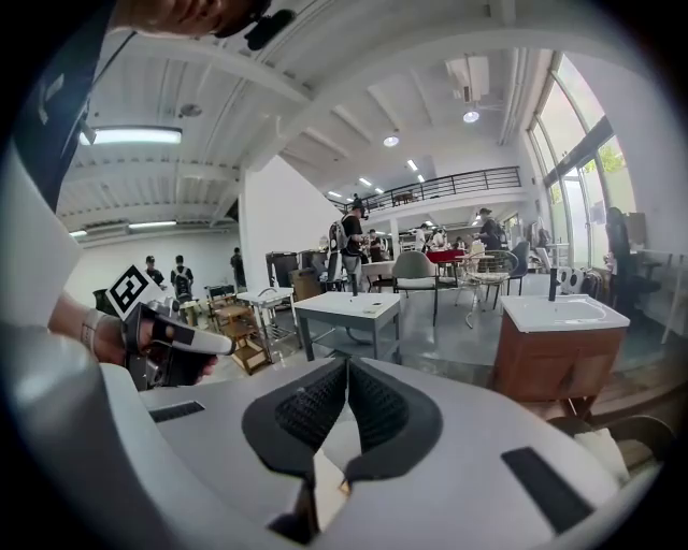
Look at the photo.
> which is deeper the spot at [274, 346] or the spot at [472, 359]
(1) the spot at [274, 346] (2) the spot at [472, 359]
(1) the spot at [274, 346]
> closest to cam between the spot at [211, 236] and the spot at [226, 179]?
(1) the spot at [226, 179] (2) the spot at [211, 236]
(1) the spot at [226, 179]
> When you look at this photo, can you tell me which of the two, the spot at [290, 138] or the spot at [368, 346], is positioned farther away from the camera that took it?
(1) the spot at [368, 346] (2) the spot at [290, 138]
(2) the spot at [290, 138]
> Could you estimate how far the spot at [315, 233] is from the camera?
(1) 3.96 m (2) 2.55 m (3) 6.15 m
(1) 3.96 m
> Distance, the spot at [290, 138] to the spot at [368, 346]?
(1) 2.45 m (2) 1.40 m (3) 7.50 m (4) 4.29 m
(1) 2.45 m
> How far apart, point to point, are the spot at [274, 346] and the spot at [226, 179]?
(1) 2.78 m (2) 1.34 m
(1) 2.78 m
